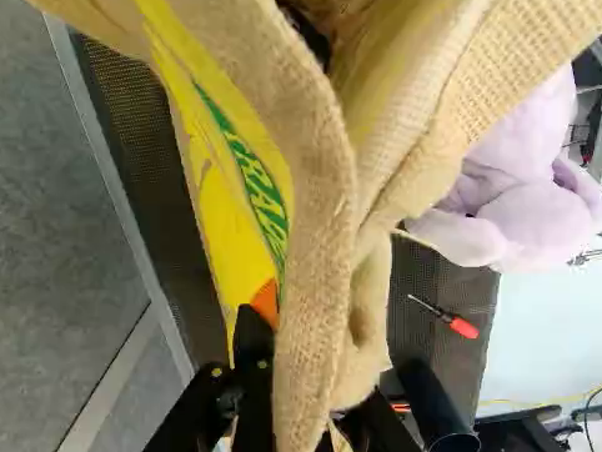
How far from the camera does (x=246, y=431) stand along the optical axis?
0.316 ft

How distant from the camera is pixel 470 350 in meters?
0.645

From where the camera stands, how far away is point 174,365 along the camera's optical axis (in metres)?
0.556

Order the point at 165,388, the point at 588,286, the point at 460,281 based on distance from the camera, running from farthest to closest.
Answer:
1. the point at 588,286
2. the point at 460,281
3. the point at 165,388

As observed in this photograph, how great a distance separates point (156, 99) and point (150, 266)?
27.6 cm

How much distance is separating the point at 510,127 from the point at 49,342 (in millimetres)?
545

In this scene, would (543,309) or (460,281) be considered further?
(543,309)

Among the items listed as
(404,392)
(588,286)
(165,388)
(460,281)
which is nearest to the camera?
(165,388)

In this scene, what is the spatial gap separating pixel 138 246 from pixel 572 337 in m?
2.046

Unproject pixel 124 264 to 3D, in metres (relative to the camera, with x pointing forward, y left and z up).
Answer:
(0.448, 0.277, -0.060)

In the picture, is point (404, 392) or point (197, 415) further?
point (404, 392)

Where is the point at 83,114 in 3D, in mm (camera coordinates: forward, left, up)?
(405, 303, 156)

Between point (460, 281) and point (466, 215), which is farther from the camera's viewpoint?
point (460, 281)

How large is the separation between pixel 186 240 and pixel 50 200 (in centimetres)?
21.1

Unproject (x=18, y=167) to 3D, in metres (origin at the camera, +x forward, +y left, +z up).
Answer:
(0.290, 0.291, 0.060)

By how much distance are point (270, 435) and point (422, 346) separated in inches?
24.50

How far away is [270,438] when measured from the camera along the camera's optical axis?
3.76 inches

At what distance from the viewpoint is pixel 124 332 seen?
0.420 meters

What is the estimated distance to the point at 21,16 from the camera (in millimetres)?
322

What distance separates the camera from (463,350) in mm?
644

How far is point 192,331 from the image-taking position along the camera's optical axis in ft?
1.912

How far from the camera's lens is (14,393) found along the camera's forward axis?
24.1 centimetres

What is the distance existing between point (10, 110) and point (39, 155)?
49 millimetres
